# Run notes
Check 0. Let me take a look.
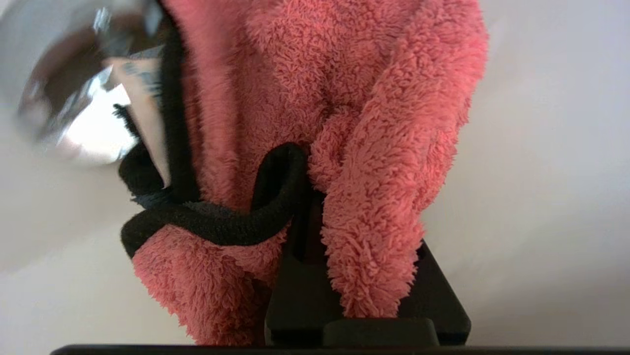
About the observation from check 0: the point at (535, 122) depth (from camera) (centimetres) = 10
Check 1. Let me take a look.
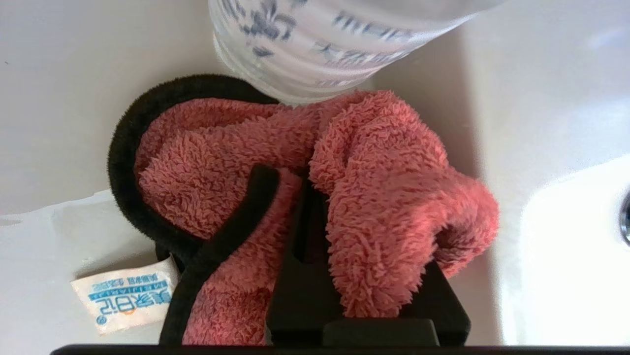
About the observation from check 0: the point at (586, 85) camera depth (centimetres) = 10
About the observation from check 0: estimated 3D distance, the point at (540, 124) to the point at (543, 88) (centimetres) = 1
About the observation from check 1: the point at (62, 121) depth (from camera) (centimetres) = 13
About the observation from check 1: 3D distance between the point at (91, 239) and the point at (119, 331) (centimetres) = 4
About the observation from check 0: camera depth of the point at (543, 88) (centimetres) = 10
